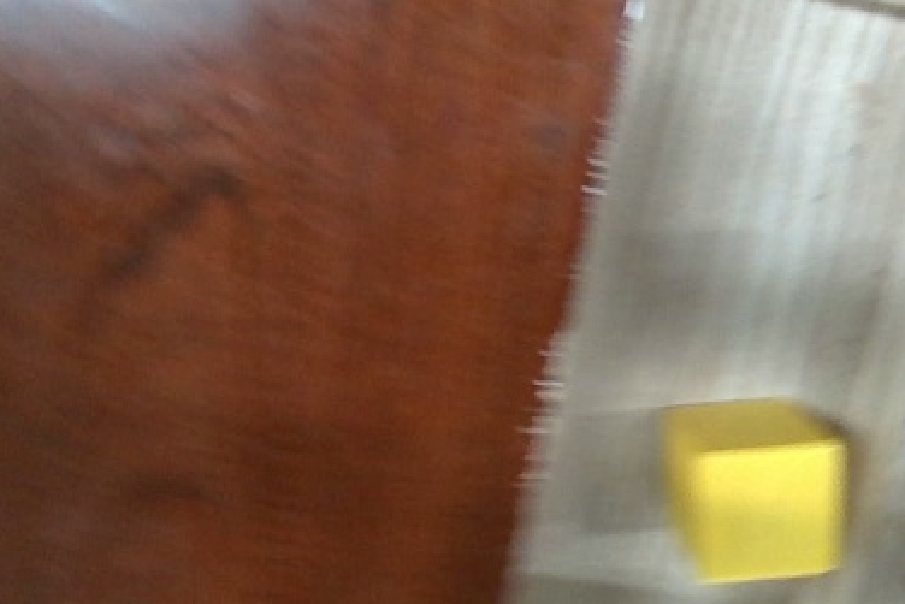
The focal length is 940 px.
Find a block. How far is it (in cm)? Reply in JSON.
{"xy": [754, 468], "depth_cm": 31.3}
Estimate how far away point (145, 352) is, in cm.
25.6
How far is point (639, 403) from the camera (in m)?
0.359
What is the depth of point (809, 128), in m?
0.338
